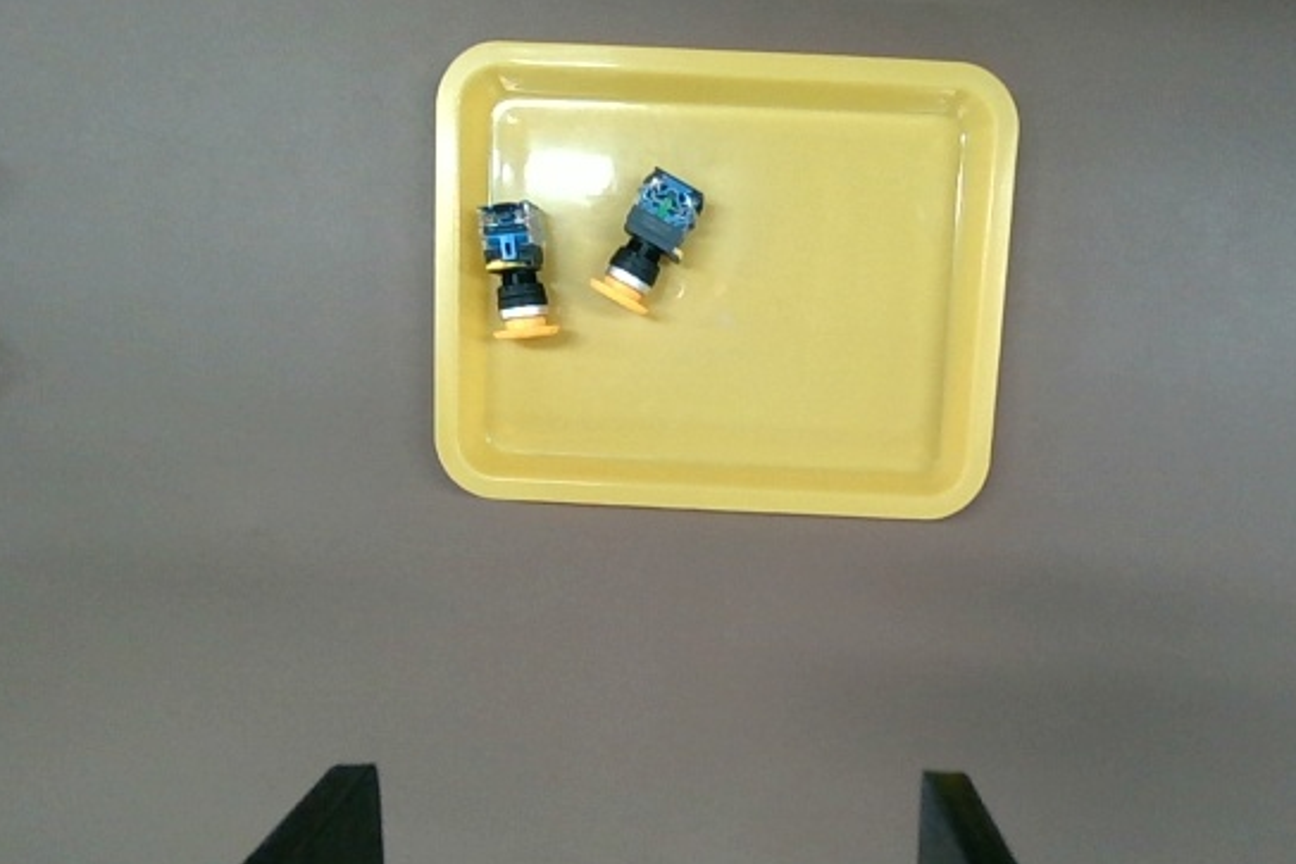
How broad is the yellow tray near (x=715, y=486)? Report lengths in centimetres.

33.7

Along the viewing direction, how far away is the yellow buttons near (x=513, y=265)? Report lengths in centimetres.

53.2

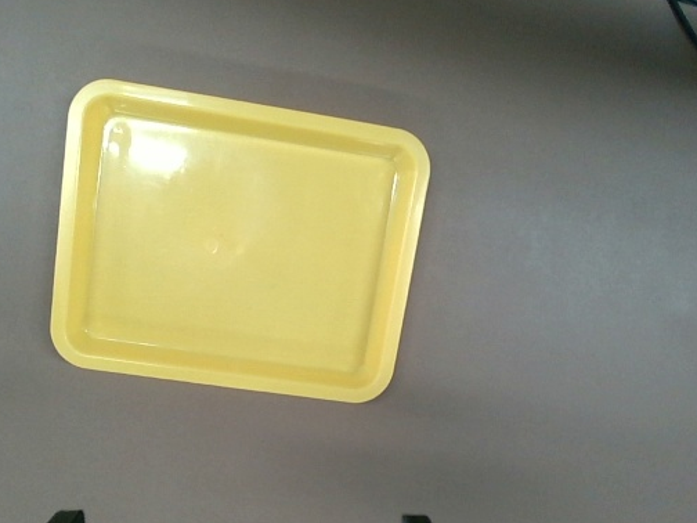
Along the viewing direction, how far away is the yellow tray near (x=238, y=238)? Report lengths in centimetres.

52.8

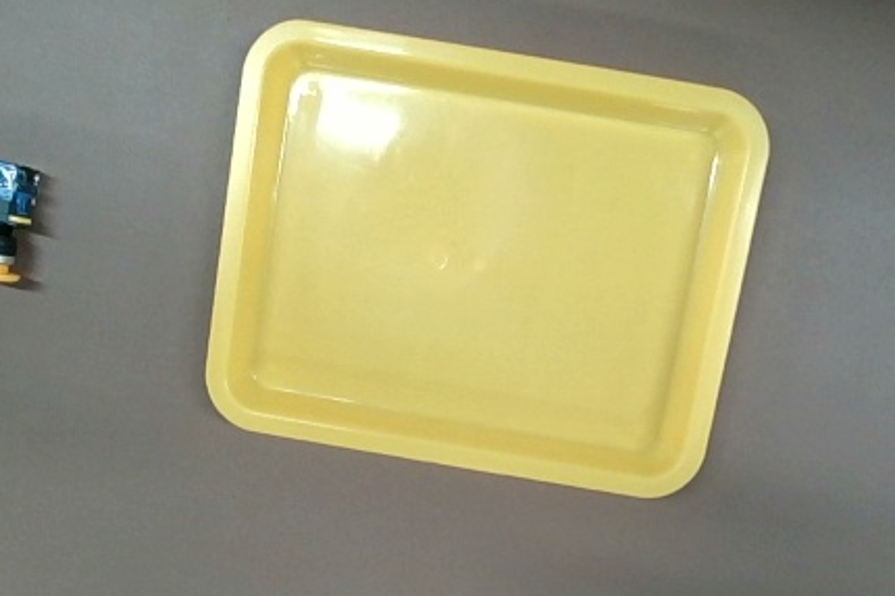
Along the viewing direction, how far away is the yellow tray near (x=471, y=253)? Report lengths in centimetres.

54.3

